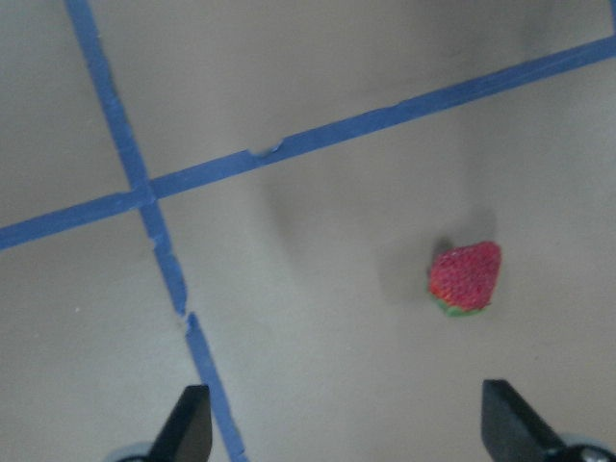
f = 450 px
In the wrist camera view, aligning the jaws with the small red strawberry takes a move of 5.9 centimetres right and 3.5 centimetres up.
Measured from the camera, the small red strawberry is 20.6 centimetres away.
